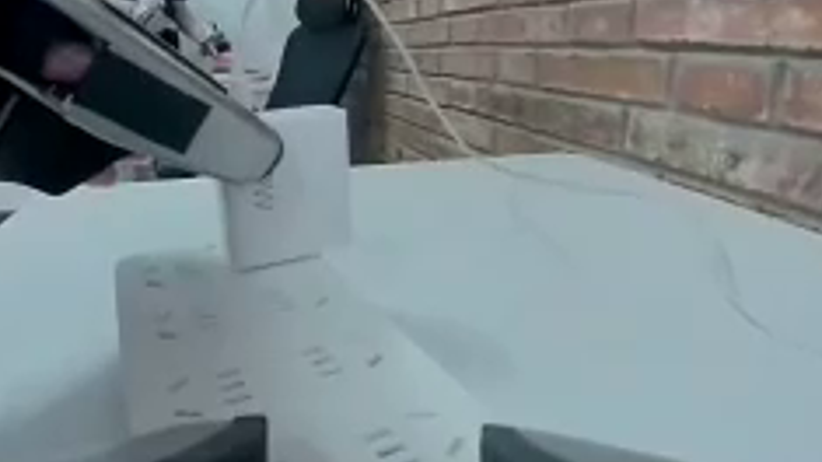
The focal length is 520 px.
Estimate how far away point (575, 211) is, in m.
0.399
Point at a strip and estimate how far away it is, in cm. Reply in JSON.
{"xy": [306, 449], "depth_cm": 13.2}
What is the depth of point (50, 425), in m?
0.164
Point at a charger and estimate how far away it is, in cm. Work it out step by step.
Pixel: (281, 197)
Endpoints: (285, 110), (285, 260)
Apparent size = 260 − 110 = 150 px
Physical size ≈ 6.5 cm
Depth = focal length × physical size / apparent size = 520 × 6.5 / 150 = 22.5 cm
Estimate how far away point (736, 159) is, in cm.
39.3
